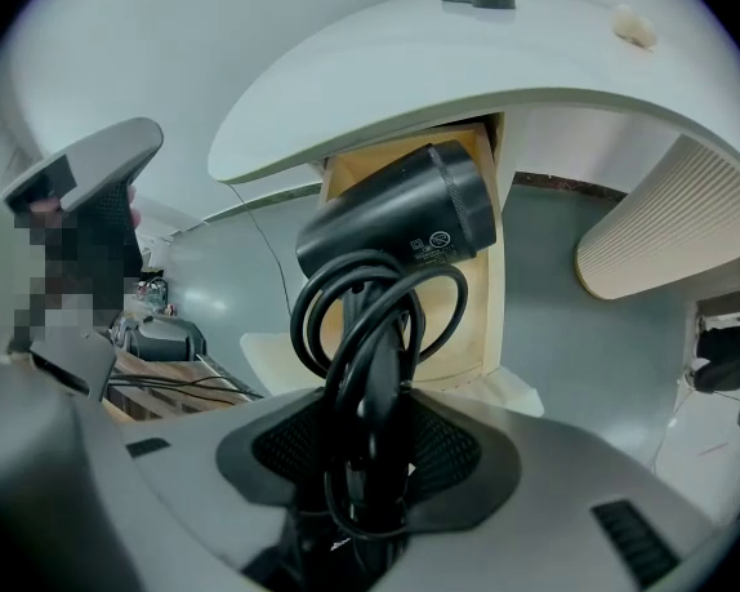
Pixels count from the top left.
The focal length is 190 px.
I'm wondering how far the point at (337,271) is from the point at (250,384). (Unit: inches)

56.9

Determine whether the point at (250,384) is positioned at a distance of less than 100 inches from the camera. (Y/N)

Y

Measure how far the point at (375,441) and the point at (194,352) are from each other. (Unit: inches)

74.9

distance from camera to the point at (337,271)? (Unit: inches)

4.2

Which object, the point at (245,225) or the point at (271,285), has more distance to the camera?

point at (245,225)

